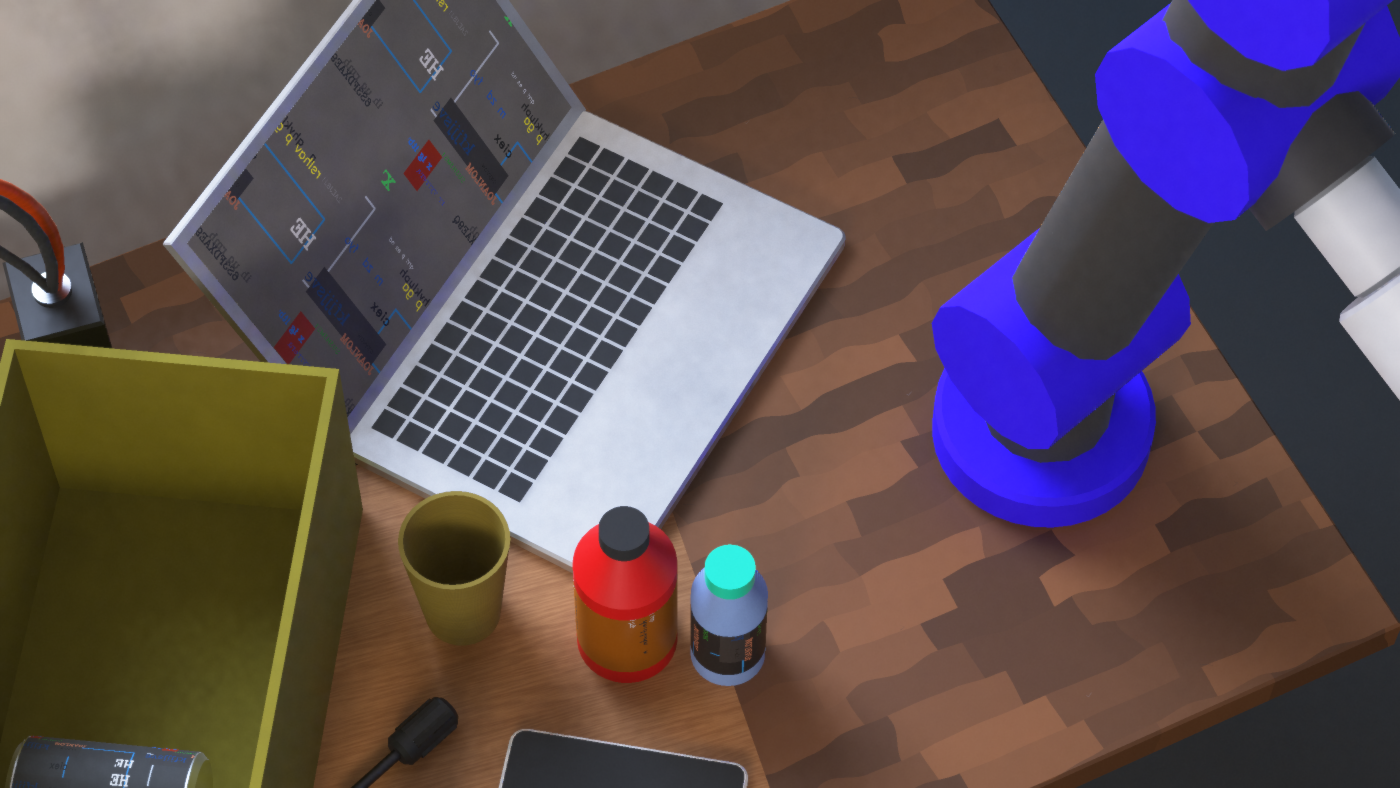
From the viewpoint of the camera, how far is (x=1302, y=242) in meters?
3.156

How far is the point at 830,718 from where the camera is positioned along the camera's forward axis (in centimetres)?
201.9

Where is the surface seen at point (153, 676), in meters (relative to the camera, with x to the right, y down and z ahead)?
(-0.337, 0.174, 2.028)

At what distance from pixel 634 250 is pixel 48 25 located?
0.411m

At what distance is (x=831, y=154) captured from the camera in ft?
7.344

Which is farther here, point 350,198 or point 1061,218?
point 350,198

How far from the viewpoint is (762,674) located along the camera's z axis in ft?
6.676

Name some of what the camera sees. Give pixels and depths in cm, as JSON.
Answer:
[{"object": "laptop", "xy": [498, 270], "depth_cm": 217.2}, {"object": "bottle", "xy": [728, 617], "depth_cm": 195.9}]

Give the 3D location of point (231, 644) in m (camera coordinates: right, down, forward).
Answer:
(-0.290, 0.155, 2.040)

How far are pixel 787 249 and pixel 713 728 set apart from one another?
34.8 cm

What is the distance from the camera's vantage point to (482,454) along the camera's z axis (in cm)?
210.1

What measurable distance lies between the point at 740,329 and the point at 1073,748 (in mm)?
357

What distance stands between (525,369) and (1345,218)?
639 mm

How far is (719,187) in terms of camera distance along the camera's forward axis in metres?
2.209

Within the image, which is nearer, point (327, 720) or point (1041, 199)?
point (327, 720)

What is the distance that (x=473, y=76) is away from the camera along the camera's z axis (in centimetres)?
216.6

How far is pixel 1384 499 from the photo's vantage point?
3010mm
